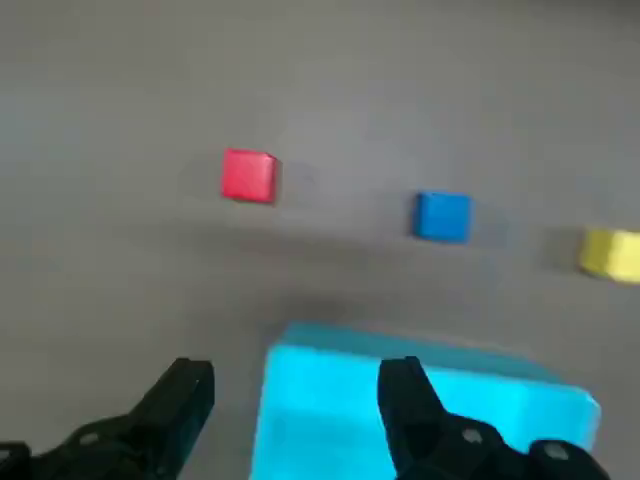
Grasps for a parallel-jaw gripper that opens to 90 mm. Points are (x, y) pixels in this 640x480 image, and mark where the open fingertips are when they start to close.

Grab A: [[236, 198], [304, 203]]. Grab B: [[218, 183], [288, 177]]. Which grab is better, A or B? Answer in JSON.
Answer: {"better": "B", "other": "finger_hits_object"}

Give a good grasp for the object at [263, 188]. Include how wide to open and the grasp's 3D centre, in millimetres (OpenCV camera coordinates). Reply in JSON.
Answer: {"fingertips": [[221, 173], [284, 181]], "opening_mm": 71, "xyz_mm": [-78, -74, 431]}

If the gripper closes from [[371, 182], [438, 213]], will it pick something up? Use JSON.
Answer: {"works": false, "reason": "finger_hits_object"}

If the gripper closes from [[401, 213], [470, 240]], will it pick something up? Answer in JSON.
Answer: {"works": true}

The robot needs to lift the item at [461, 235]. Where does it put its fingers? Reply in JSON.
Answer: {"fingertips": [[401, 222], [475, 210]]}

